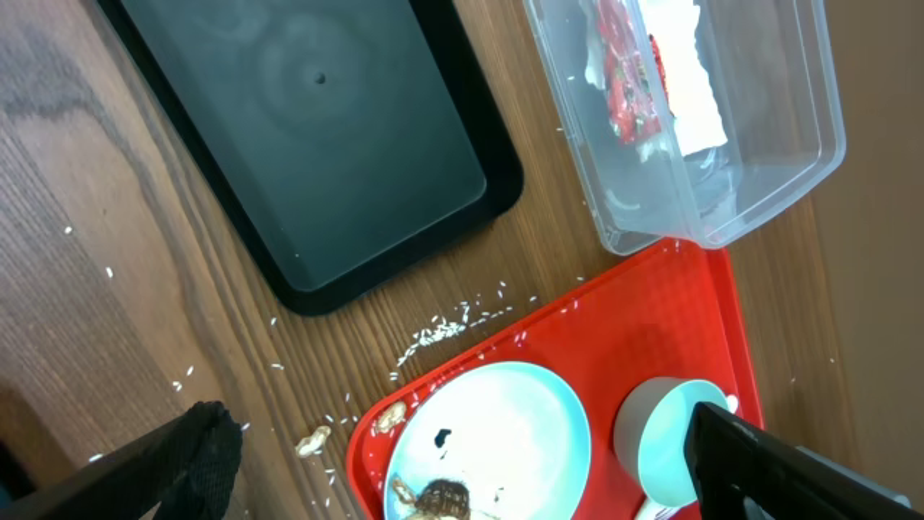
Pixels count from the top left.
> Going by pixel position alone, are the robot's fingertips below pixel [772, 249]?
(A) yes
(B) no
A
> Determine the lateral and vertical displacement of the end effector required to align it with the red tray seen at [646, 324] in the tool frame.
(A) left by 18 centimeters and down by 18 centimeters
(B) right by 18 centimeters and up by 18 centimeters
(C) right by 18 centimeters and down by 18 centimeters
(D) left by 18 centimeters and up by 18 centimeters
C
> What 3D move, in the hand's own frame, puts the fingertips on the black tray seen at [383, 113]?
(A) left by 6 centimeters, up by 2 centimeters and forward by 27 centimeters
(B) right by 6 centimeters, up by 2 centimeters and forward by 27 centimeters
A
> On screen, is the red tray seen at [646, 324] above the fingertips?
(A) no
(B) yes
B
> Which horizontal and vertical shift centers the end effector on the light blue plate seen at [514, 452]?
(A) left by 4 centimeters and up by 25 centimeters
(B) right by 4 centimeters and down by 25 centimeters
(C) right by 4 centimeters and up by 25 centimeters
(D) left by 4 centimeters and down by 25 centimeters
B
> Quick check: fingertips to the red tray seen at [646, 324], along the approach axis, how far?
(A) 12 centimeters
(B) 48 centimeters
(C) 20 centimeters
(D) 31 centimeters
D
